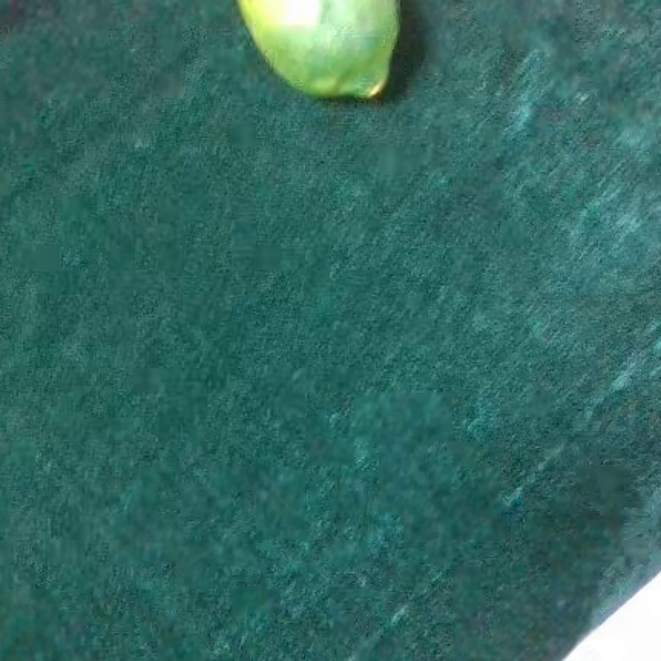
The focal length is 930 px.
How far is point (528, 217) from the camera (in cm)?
42.5
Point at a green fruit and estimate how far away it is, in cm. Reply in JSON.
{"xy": [322, 39], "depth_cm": 39.0}
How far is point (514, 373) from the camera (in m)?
0.413
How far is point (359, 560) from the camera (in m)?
0.400
